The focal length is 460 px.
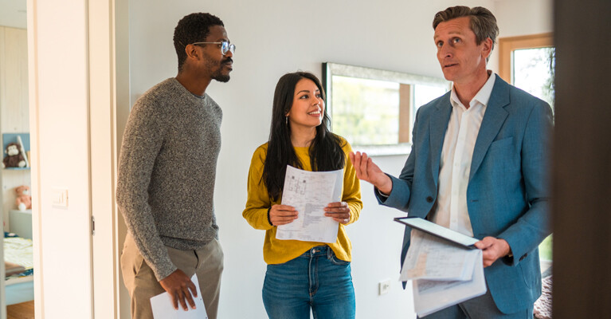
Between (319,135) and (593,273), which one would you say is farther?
(319,135)

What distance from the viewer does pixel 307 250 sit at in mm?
1925

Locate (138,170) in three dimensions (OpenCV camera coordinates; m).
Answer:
(-0.58, 0.04, 1.58)

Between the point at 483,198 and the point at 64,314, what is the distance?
202 cm

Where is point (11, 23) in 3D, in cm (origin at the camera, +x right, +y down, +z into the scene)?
(-417, -193, 652)

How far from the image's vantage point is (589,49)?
0.24 metres

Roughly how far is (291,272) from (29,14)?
183cm

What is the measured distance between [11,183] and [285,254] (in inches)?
234

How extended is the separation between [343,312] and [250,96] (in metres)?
1.30

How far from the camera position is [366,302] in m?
3.40

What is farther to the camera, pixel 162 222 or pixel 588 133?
pixel 162 222

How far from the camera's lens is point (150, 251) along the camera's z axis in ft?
5.26

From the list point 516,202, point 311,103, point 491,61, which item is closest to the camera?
point 516,202

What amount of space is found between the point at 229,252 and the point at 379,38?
2019mm

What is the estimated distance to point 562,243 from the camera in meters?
0.26

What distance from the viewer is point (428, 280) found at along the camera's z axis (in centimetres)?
122

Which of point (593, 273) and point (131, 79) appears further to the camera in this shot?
point (131, 79)

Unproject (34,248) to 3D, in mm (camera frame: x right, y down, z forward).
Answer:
(-1393, 457, 2359)

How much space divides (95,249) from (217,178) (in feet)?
2.20

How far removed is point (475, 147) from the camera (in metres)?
1.46

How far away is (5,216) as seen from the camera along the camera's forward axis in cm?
607

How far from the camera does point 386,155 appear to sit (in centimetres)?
363

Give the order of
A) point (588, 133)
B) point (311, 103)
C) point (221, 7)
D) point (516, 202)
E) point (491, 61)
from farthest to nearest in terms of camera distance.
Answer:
point (491, 61), point (221, 7), point (311, 103), point (516, 202), point (588, 133)
